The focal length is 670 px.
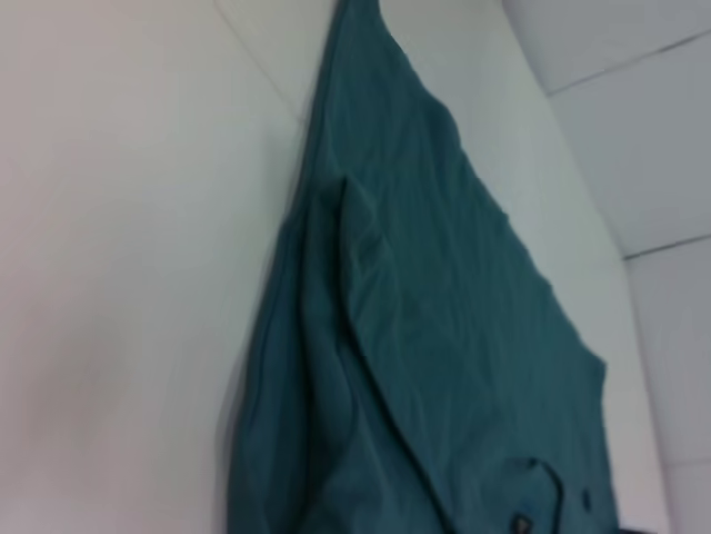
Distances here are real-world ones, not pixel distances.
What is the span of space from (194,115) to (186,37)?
3.6 centimetres

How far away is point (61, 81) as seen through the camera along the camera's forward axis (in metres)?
0.222

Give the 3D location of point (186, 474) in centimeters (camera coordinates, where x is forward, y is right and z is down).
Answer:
(22.1, -5.3, 6.6)

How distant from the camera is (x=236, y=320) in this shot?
26.4cm

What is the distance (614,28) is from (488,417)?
0.647 meters

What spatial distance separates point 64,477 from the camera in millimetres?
185

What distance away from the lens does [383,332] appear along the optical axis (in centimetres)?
35.5

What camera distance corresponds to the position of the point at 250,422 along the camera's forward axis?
25.1 centimetres

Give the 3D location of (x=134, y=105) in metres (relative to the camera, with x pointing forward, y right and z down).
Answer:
(0.250, -0.078, -0.061)

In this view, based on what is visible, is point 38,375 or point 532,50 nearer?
point 38,375

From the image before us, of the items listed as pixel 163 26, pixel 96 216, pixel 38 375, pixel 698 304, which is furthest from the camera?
pixel 698 304

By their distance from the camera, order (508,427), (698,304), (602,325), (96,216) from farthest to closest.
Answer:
1. (698,304)
2. (602,325)
3. (508,427)
4. (96,216)

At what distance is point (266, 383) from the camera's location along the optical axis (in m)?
0.262

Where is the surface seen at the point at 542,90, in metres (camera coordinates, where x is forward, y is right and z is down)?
(0.966, 0.275, -0.257)

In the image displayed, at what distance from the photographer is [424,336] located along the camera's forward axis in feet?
1.322

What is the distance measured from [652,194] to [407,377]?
863 millimetres

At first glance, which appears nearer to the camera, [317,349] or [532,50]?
[317,349]

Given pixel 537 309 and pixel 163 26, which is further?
pixel 537 309

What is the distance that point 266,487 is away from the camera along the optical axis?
247mm

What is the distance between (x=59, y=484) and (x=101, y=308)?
0.176 feet

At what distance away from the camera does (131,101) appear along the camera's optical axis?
0.248 m

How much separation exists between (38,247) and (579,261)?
775 millimetres

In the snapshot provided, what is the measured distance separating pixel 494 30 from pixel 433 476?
61.5cm
